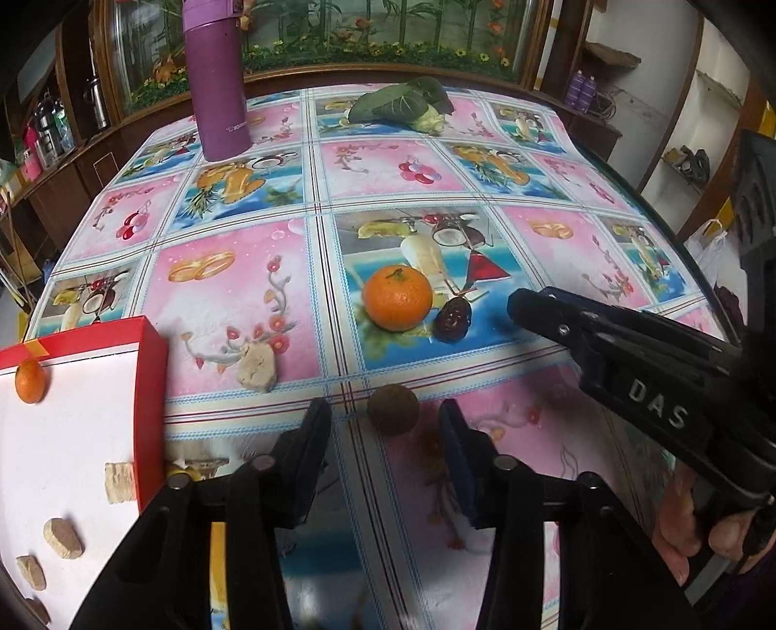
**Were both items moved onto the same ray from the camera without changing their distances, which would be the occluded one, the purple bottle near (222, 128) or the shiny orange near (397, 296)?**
the purple bottle

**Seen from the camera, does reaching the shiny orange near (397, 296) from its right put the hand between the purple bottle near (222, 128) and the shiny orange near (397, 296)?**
no

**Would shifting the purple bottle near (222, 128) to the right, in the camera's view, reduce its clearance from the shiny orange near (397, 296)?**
yes

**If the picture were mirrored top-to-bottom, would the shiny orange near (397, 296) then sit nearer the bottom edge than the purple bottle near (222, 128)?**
no

